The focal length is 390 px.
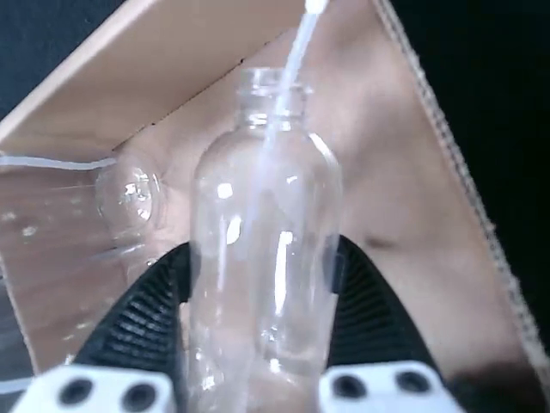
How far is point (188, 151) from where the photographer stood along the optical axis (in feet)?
0.51

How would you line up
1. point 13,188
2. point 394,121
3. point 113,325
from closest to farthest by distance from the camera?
point 113,325
point 394,121
point 13,188

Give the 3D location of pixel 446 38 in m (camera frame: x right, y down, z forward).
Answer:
(0.049, -0.045, 0.108)

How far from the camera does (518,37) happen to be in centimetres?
10.1

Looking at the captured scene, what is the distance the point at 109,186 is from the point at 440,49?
5.66 inches

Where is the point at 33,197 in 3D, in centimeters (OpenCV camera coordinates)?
(-9.5, -0.2, 15.8)

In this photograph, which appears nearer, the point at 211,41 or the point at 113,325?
the point at 113,325

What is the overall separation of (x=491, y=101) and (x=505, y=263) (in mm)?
45

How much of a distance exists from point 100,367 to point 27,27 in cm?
18.3

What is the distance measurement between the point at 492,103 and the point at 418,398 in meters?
0.08

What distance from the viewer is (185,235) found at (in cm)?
16.2

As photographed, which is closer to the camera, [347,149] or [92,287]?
[347,149]

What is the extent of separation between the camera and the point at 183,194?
0.521 ft

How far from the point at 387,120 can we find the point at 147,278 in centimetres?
8.3

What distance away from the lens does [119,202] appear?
0.18 m

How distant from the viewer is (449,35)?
0.354 ft

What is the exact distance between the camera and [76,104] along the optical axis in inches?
5.03

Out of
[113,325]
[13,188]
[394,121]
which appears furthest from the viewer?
[13,188]

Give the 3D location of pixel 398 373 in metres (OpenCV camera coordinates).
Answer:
(0.026, 0.035, 0.080)

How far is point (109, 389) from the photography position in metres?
0.08

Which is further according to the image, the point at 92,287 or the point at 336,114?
the point at 92,287

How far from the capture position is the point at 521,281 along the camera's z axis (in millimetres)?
107

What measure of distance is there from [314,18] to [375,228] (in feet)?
0.23
